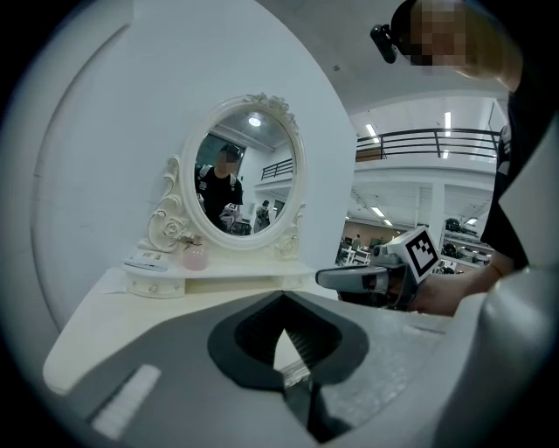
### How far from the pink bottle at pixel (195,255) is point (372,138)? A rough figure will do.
434cm.

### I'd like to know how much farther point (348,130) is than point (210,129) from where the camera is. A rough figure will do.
56cm.

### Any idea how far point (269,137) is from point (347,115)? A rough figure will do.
96cm.

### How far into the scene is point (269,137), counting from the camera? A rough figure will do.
55cm.

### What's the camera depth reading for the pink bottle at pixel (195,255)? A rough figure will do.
35cm.

